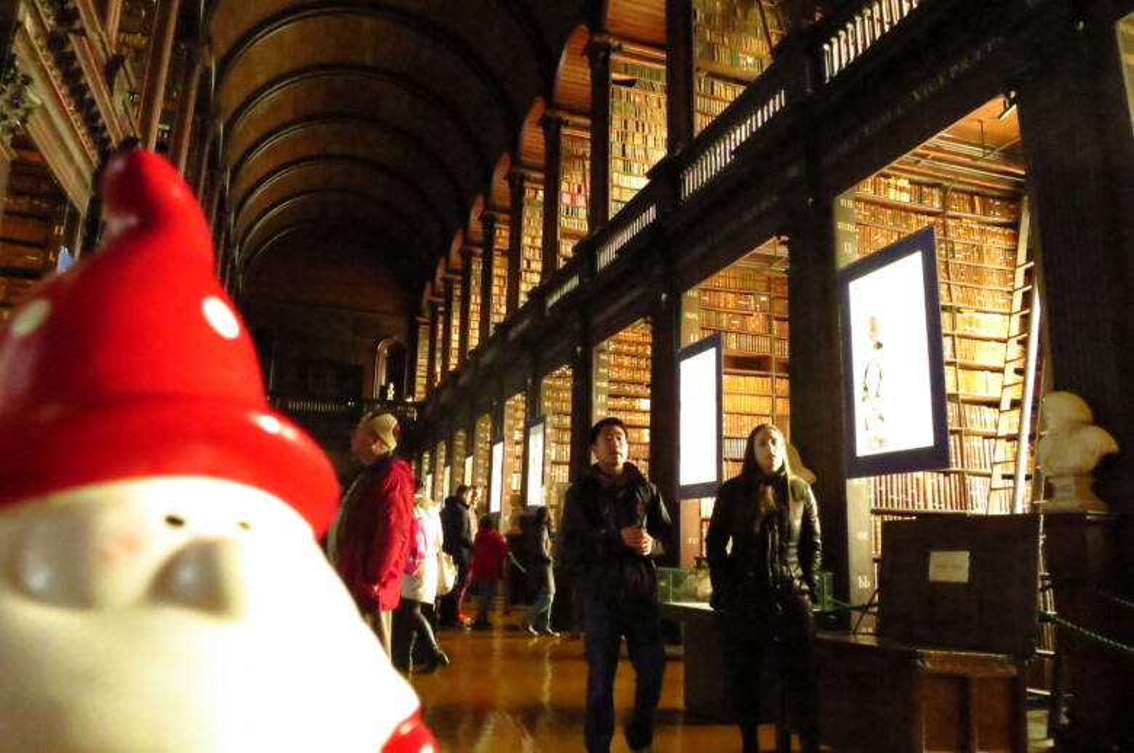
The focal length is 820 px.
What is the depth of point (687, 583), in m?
4.414
